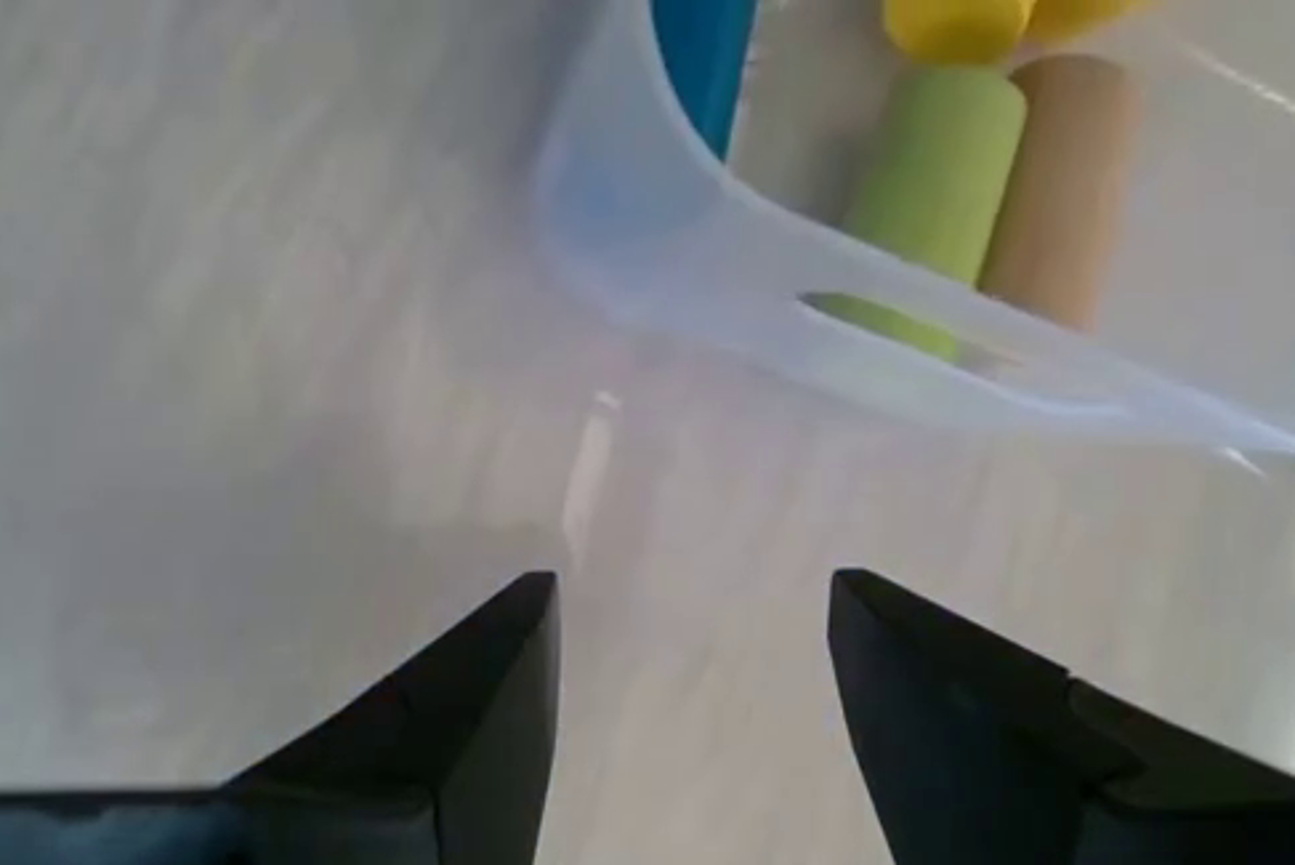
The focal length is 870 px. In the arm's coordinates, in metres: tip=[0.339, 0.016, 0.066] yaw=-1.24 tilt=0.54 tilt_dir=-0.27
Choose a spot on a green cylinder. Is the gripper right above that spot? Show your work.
Green cylinder: pixel (942, 155)
Spot straight below the gripper: (541, 598)
Gap right in the image ≈ 0.070 m
Gap up in the image ≈ 0.088 m
Image right, in the arm's axes = (cos(yaw), sin(yaw)) = (cos(-1.24), sin(-1.24)) = (0.325, -0.946)
Image up, in the arm's axes = (-sin(yaw), cos(yaw)) = (0.946, 0.325)
Move = gap right × image right + gap up × image up = 0.070 × (0.325, -0.946) + 0.088 × (0.946, 0.325) = (0.106, -0.038) m
Target = tip + move = (0.339, 0.016) + (0.106, -0.038) = (0.445, -0.022) m
Length of the move = √(0.106² + (-0.038)²) = 0.113 m
Lined up (within 0.02 m)? 0.113 ≥ 0.02, so no
